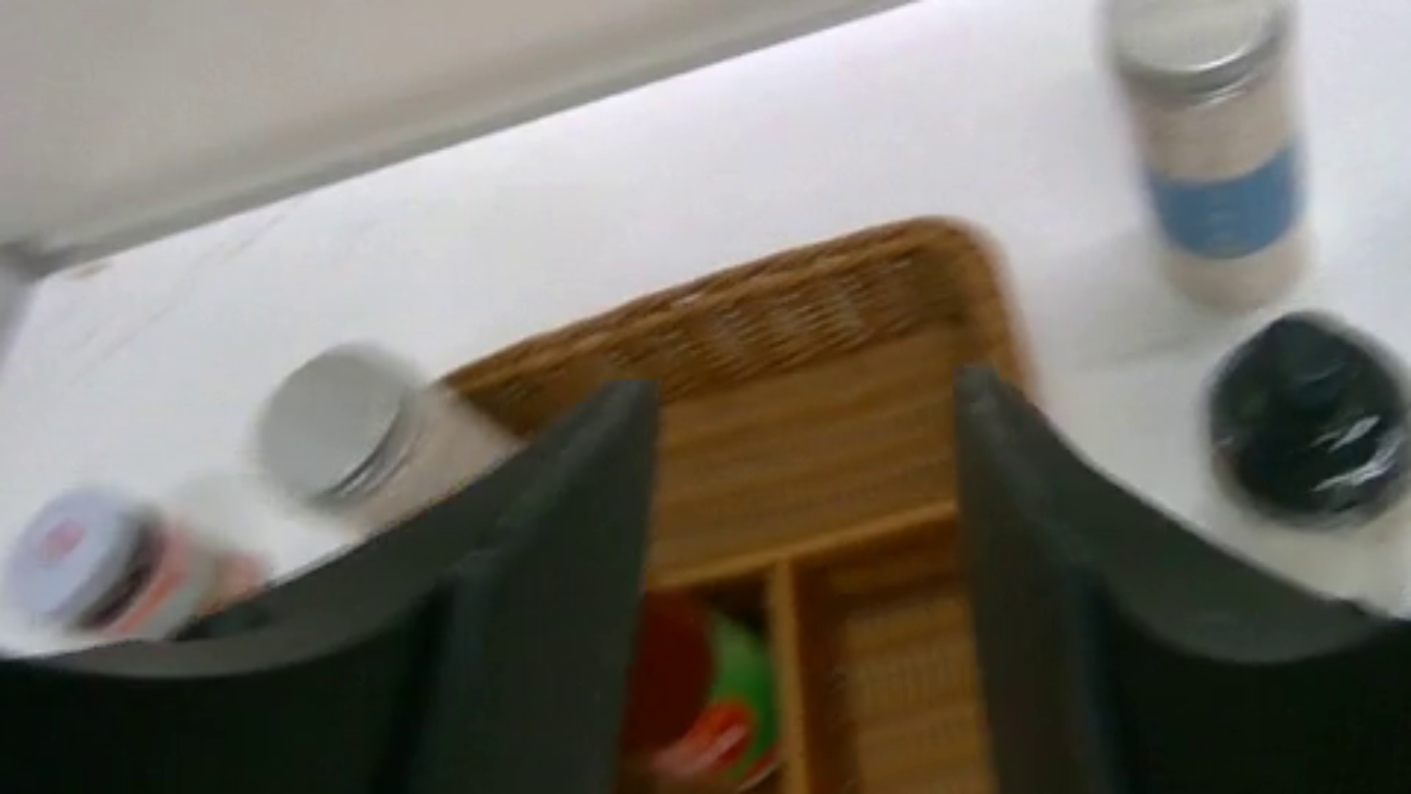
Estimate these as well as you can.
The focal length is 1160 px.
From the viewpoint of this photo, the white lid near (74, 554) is 49.9 centimetres away.
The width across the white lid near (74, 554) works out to 4.8 centimetres.
